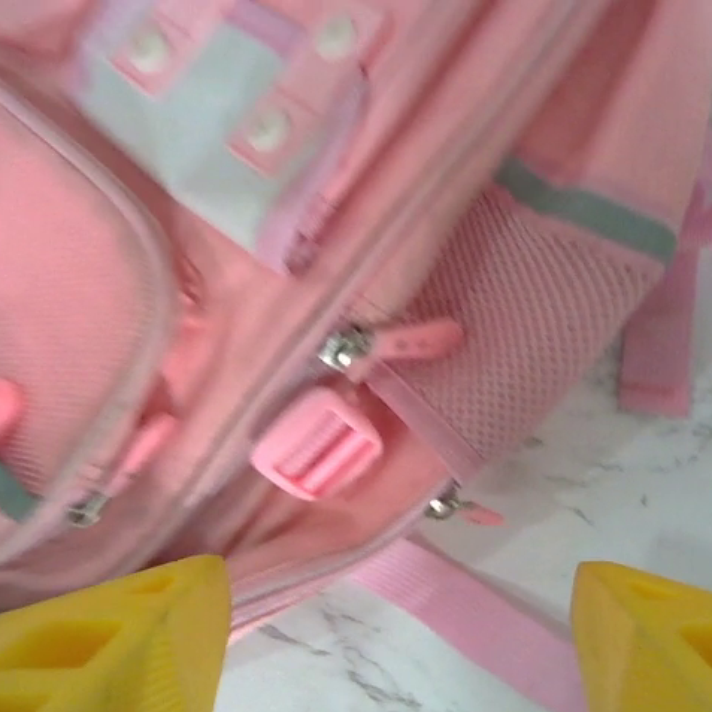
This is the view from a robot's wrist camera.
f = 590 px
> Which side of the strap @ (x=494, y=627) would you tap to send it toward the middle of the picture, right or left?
right
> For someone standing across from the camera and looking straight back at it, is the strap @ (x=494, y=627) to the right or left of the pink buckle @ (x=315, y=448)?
left
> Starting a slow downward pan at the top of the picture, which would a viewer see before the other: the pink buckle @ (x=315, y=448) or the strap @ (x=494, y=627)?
the pink buckle
